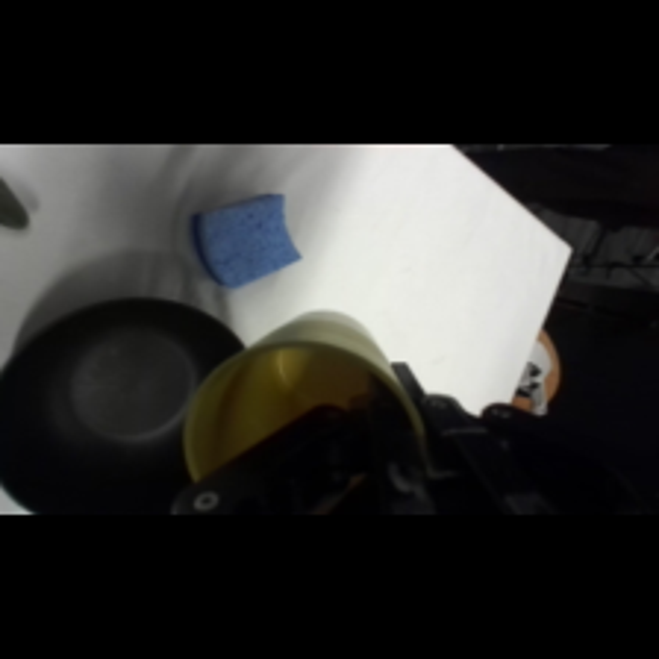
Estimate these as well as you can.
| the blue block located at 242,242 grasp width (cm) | 7.2 |
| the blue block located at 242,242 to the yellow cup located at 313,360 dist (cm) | 13.8 |
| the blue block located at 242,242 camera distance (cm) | 27.6 |
